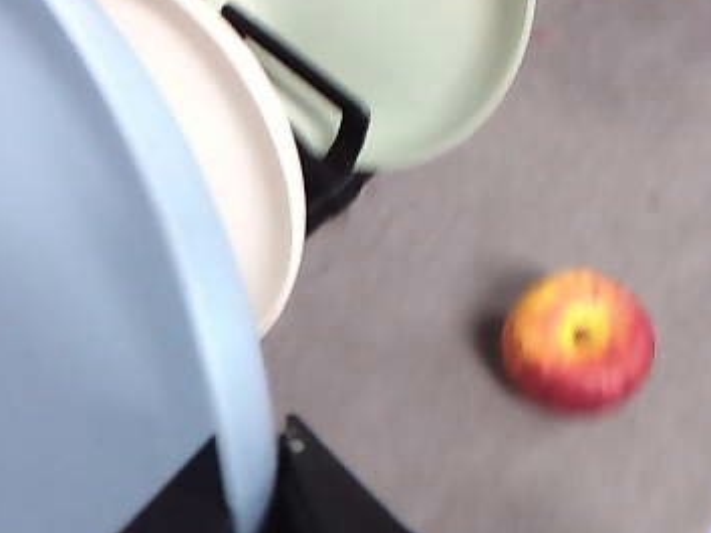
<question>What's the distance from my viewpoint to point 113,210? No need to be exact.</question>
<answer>about 14 cm</answer>
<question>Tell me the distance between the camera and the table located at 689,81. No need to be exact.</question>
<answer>about 60 cm</answer>
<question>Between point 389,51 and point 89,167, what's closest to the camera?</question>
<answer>point 89,167</answer>
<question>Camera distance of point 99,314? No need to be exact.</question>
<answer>about 14 cm</answer>
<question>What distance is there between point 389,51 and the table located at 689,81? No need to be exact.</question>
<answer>about 22 cm</answer>
